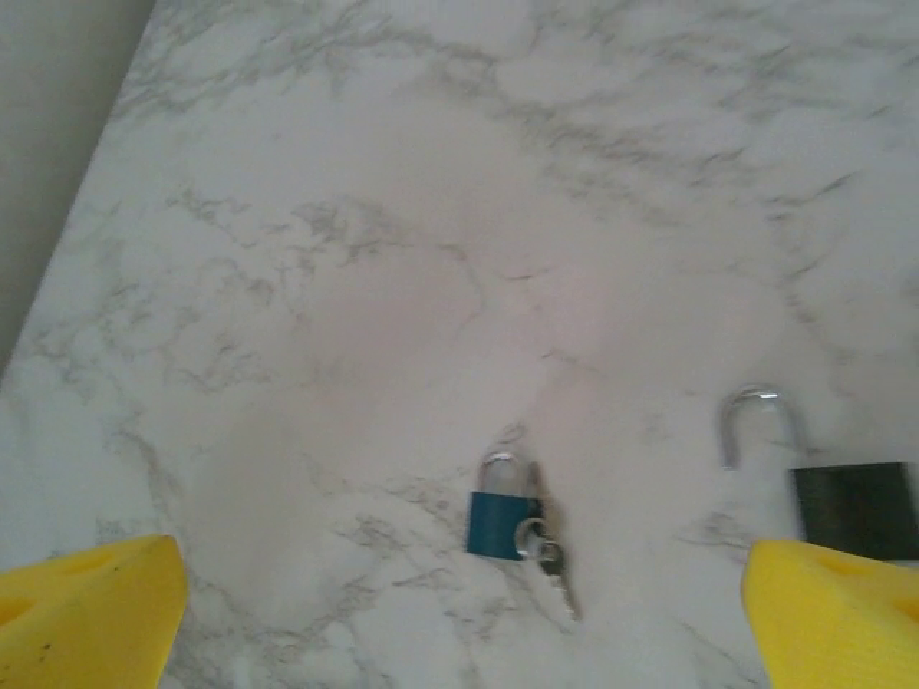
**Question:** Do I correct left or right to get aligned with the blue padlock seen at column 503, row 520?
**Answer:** right

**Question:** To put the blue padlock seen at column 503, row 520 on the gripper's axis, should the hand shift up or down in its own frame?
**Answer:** down

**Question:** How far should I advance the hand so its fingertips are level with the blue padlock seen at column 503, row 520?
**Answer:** 0.104 meters

